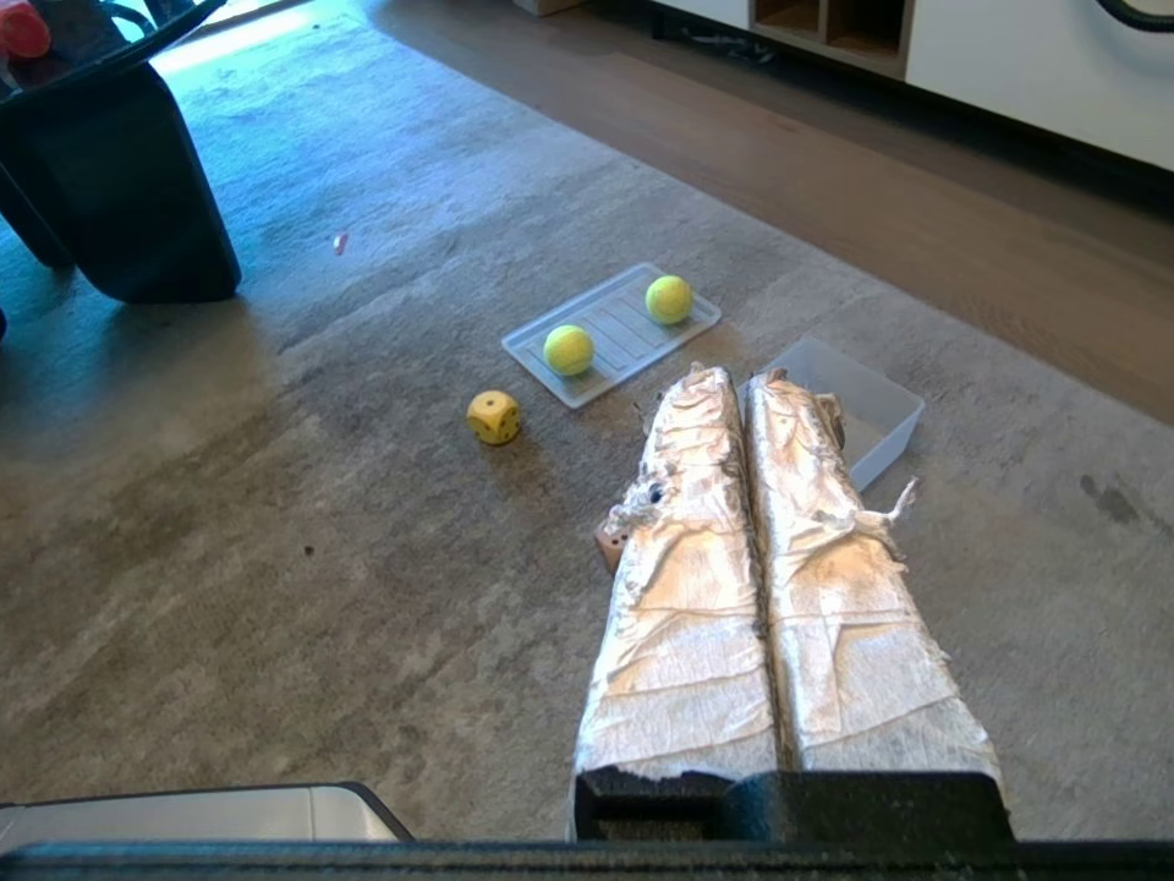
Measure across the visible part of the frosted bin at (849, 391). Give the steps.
Actual size ≈ 18.6 cm
Opposite edges: (807, 336), (899, 456)
Size in the image = √((899 - 807)² + (456 - 336)²) = 151 px
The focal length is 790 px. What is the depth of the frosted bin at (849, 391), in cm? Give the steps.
Distance = focal length · actual size / size in the image = 790 · 18.6 / 151 = 97.3 cm
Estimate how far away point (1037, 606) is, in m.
0.797
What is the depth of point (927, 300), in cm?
113.8
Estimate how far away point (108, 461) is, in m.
1.029
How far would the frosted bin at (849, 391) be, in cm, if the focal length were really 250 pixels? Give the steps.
Distance = focal length · actual size / size in the image = 250 · 18.6 / 151 = 30.8 cm
